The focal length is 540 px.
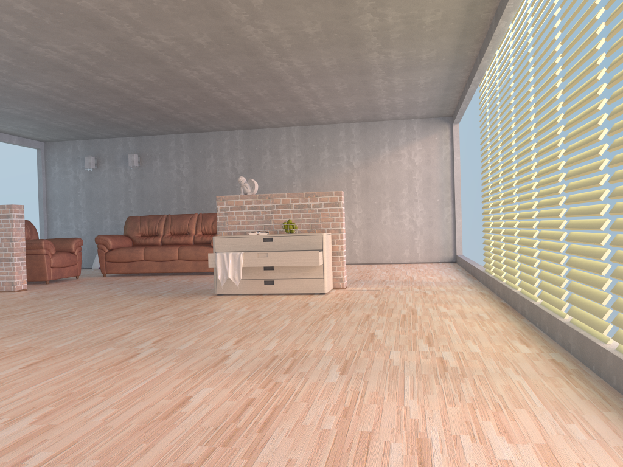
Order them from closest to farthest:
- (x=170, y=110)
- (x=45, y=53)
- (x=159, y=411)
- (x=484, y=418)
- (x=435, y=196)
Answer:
1. (x=484, y=418)
2. (x=159, y=411)
3. (x=45, y=53)
4. (x=170, y=110)
5. (x=435, y=196)

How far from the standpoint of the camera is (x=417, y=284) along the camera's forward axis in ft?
19.7

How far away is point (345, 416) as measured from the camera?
1.92m

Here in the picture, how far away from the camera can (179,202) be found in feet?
32.7

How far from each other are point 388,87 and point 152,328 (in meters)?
4.64

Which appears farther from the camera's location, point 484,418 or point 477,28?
point 477,28

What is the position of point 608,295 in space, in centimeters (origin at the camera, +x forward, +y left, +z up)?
(232, -127, -27)

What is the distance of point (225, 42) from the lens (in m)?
5.15

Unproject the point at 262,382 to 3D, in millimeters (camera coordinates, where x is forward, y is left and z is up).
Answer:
(2382, 216, -657)

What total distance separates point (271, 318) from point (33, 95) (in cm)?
495

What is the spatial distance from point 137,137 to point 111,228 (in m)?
1.79

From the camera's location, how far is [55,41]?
4989 millimetres

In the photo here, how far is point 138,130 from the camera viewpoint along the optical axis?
949cm

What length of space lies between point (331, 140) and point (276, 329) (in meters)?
6.29

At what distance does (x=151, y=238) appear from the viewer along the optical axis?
29.1 ft

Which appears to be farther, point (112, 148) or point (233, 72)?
point (112, 148)

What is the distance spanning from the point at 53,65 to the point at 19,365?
3.98 m

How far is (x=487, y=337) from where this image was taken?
10.4 ft

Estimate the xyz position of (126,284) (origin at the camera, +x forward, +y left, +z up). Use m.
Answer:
(7.09, 2.43, -0.67)

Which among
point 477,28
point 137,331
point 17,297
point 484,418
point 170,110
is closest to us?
point 484,418

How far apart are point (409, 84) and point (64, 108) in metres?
4.83

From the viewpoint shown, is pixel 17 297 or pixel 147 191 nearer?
pixel 17 297

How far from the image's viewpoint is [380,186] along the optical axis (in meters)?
9.32
